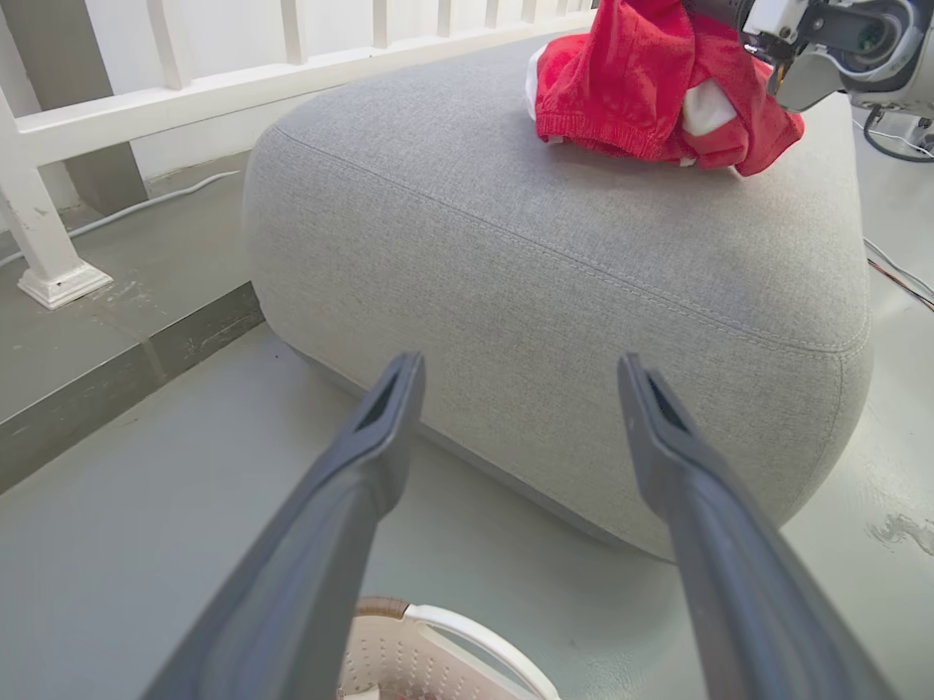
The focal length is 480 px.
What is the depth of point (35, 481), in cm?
45.1
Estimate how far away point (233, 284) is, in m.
0.59
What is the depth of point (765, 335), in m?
0.29
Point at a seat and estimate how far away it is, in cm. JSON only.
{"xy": [564, 299], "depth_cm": 32.0}
